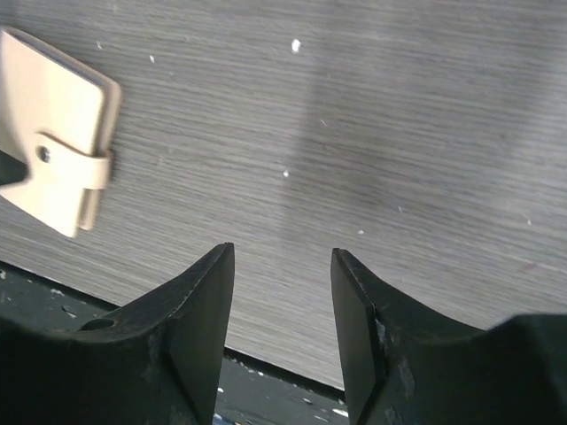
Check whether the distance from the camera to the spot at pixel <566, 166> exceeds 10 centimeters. yes
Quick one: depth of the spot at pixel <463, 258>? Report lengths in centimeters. about 18.6 centimeters
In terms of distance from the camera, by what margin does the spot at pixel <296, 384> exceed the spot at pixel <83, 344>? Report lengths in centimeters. about 20.4 centimeters
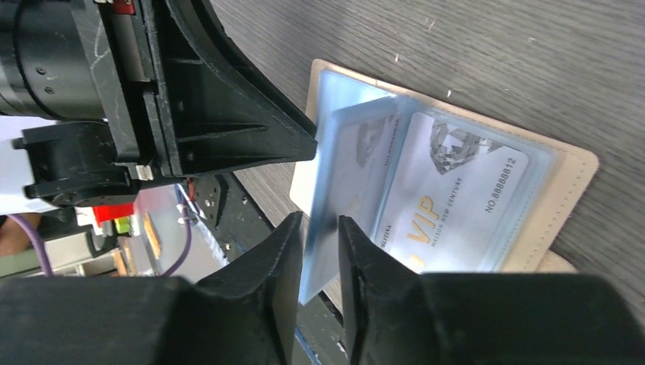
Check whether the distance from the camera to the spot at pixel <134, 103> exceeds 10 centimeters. yes
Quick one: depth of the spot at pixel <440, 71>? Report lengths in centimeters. about 15.0 centimeters
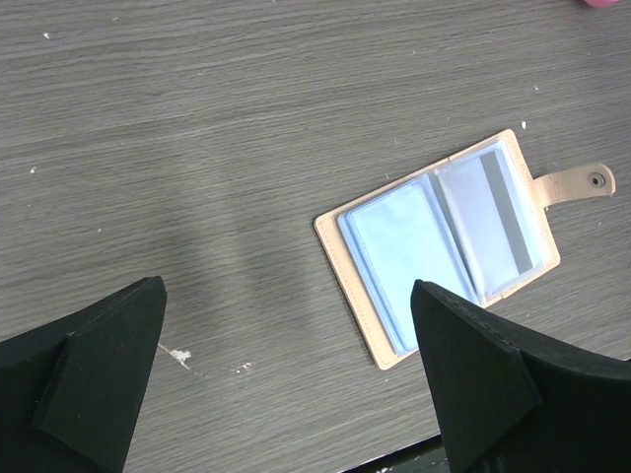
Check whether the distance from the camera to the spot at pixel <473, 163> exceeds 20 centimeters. yes
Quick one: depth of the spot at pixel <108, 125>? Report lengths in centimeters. about 22.9 centimeters
